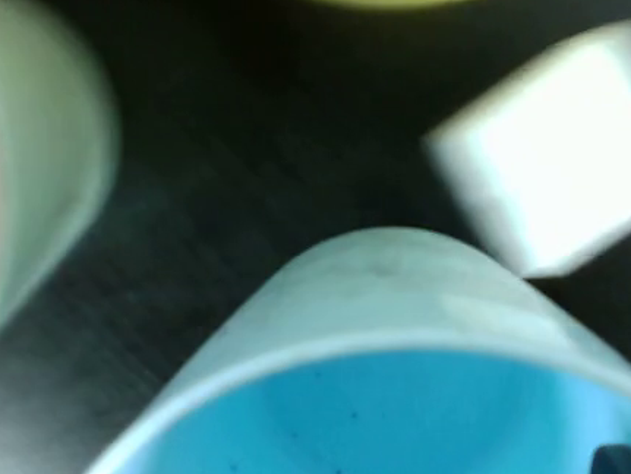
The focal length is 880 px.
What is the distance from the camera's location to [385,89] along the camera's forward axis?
204 millimetres

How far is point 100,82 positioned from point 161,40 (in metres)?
0.017

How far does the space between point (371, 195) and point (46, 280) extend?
0.081 metres

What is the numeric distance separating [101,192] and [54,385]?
0.167ft

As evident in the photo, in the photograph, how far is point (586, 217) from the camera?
20.9cm

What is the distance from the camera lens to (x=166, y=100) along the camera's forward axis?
8.09 inches

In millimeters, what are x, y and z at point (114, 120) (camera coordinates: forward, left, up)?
(206, 47, 27)

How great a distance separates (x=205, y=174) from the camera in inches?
8.22

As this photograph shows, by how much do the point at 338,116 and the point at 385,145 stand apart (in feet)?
0.042

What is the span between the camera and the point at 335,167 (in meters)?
0.208

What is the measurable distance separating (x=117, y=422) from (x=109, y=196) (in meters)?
0.057

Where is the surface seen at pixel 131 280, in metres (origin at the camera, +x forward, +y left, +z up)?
(0.214, 0.045, -0.011)

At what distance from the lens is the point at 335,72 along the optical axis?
20.4cm

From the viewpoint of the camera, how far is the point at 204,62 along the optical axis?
20.4 cm

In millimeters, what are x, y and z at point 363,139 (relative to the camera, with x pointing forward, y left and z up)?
(207, -11, 23)

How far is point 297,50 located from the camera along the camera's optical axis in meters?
0.203

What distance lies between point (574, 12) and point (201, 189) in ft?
0.306

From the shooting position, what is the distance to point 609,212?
0.209 metres
